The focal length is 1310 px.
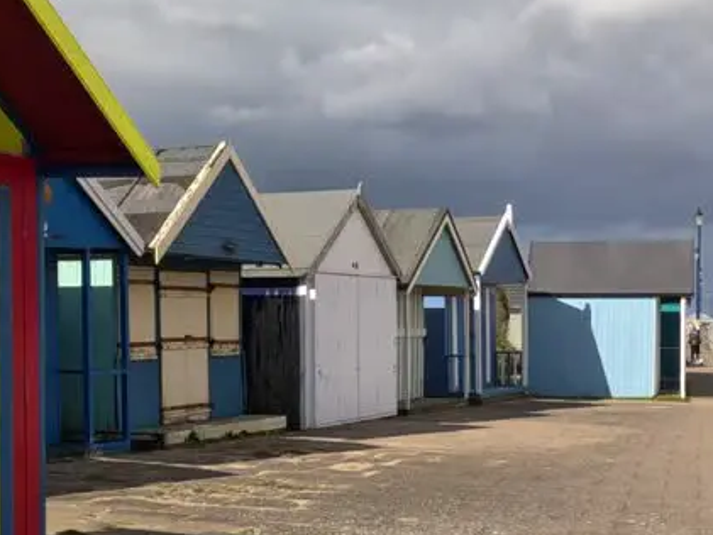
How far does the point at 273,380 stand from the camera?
891 inches

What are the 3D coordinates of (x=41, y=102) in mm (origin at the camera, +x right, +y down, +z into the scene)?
(-1617, -836, 6875)

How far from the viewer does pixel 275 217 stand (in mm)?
24542

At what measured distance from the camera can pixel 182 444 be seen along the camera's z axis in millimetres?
19014

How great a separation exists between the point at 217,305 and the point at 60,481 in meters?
6.76

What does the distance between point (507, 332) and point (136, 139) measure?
28.5 m

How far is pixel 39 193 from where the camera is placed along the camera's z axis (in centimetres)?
720

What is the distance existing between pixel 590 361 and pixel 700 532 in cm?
2257

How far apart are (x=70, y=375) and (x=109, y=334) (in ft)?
2.53

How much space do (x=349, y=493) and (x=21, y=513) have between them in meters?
7.08

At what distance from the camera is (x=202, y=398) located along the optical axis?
20202 millimetres

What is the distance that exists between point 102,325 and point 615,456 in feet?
24.2

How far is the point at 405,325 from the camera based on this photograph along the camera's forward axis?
93.8 ft

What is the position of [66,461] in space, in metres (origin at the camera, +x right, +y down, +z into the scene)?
(-3.68, 2.47, 16.55)

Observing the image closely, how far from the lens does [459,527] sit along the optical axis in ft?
37.5

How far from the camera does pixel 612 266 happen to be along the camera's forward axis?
3394 cm

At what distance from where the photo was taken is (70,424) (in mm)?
17948

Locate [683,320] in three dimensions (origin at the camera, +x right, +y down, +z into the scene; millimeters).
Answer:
(8121, 1351, 32666)

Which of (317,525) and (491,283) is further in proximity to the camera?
(491,283)
